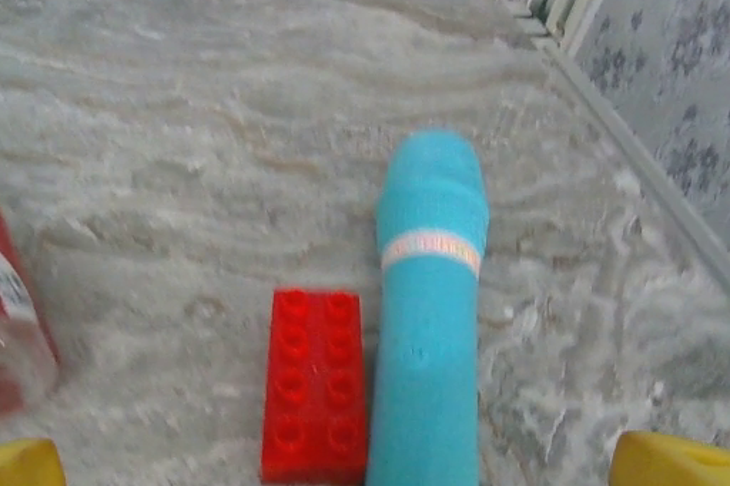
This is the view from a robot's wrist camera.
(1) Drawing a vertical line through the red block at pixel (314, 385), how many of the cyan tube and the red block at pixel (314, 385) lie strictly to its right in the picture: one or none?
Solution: One
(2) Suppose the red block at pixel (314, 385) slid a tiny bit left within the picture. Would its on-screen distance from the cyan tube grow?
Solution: Yes
